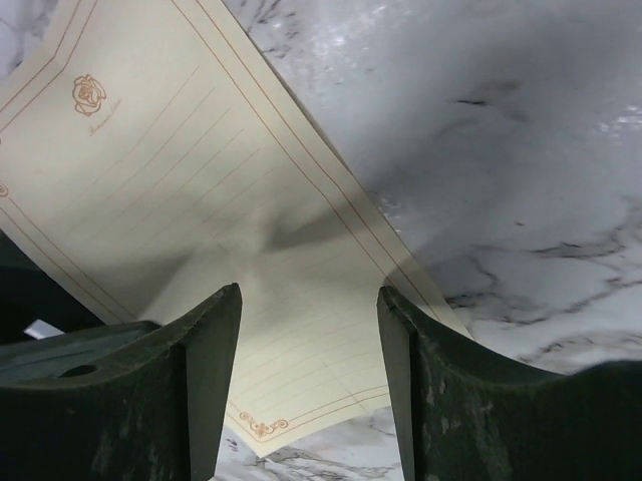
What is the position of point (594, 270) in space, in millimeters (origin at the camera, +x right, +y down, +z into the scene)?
(78, 8, 112)

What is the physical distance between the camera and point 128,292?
187 mm

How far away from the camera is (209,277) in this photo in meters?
0.18

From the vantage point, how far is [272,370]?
0.21 metres

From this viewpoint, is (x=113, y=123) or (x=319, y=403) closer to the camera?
(x=113, y=123)

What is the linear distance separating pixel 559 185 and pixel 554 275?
30 millimetres

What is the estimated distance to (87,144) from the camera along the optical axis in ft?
0.54

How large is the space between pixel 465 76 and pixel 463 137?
1.6cm

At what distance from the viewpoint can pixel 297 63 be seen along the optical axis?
0.365 feet

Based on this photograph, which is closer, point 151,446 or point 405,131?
point 151,446

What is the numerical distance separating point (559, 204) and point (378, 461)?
19.0 cm

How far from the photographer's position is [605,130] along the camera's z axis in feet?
0.30

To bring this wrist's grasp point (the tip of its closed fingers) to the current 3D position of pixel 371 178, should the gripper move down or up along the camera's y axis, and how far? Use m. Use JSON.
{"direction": "up", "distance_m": 0.040}

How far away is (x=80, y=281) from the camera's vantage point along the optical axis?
0.19 meters

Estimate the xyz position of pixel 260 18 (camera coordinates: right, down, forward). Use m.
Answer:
(-0.018, -0.062, 0.108)

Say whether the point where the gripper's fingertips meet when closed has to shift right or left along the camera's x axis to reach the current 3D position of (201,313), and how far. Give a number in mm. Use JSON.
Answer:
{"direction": "left", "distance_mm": 30}

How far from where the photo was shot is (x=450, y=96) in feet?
0.33

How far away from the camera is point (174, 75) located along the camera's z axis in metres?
0.13

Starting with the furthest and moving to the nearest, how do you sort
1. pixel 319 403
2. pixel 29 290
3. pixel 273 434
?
1. pixel 273 434
2. pixel 319 403
3. pixel 29 290

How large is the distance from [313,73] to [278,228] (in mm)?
61

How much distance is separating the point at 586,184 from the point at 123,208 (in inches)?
6.78

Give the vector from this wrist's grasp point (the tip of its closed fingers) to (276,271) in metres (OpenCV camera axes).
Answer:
(-0.014, -0.008, 0.018)

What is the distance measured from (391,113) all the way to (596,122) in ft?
0.16

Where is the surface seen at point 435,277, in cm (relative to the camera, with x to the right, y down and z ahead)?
(3.8, 1.2, 13.5)

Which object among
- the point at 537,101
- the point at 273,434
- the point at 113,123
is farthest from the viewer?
the point at 273,434

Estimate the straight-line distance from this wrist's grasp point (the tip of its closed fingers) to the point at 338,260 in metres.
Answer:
0.02

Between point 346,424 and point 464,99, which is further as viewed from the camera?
point 346,424
